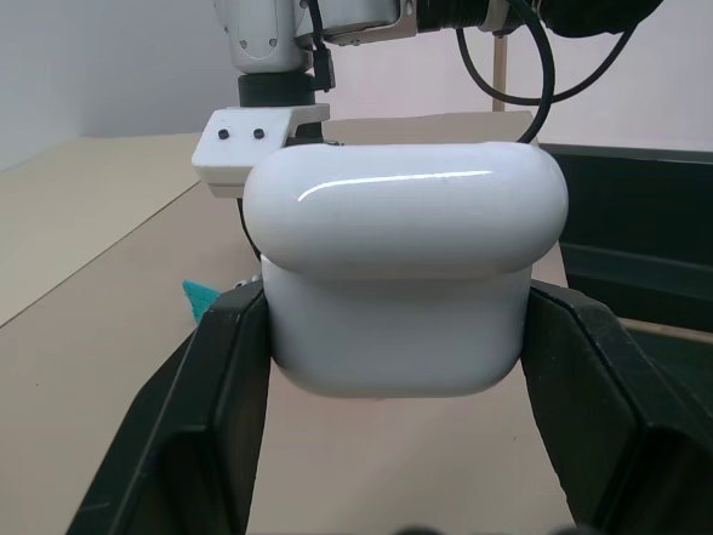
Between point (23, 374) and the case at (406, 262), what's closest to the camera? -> case at (406, 262)
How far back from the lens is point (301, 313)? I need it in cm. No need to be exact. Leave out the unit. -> 8
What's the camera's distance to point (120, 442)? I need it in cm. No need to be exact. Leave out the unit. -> 6
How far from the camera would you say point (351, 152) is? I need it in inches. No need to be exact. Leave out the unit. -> 3
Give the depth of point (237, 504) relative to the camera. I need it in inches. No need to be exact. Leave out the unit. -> 3
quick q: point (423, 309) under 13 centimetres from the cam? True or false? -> True
